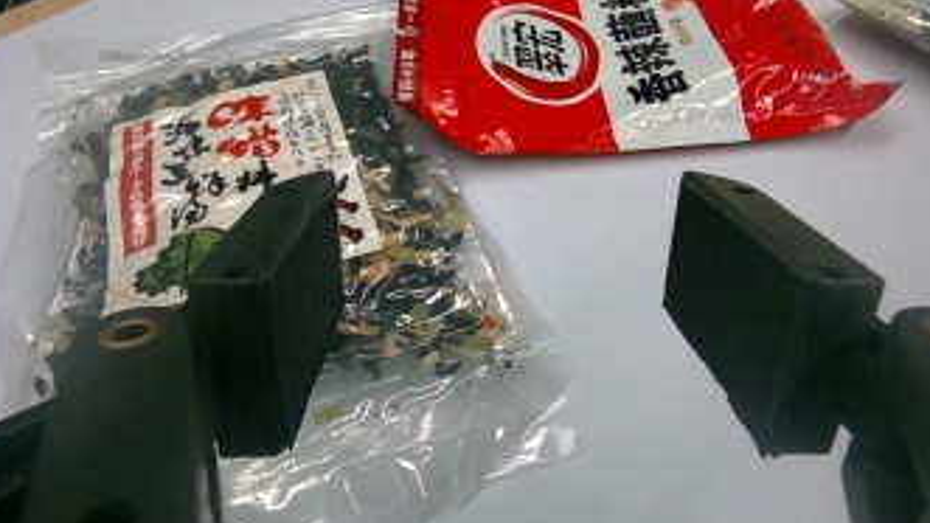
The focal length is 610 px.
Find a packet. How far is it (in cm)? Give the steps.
Location: (650, 57)
Endpoints: (398, 47), (839, 59)
Span in the image = sqrt((839 - 398)**2 + (59 - 47)**2) = 441 px
Real span ~ 20.3 cm
Depth = focal length * real span / span in the image = 610 * 20.3 / 441 = 28.1 cm
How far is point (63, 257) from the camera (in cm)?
23.6
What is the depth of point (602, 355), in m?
0.213
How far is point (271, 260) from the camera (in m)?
0.081
